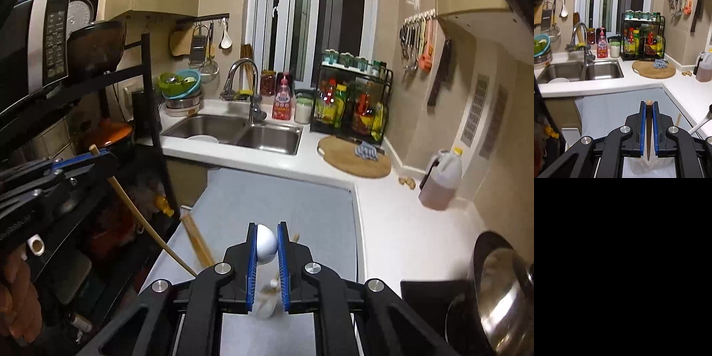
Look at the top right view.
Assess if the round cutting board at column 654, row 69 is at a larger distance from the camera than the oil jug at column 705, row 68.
yep

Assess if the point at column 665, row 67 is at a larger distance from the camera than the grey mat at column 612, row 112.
yep

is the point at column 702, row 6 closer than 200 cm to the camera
yep

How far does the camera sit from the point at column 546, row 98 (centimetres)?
72.3 cm

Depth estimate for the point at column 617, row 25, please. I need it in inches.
45.7 in

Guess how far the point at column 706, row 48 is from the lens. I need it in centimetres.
82.7 cm

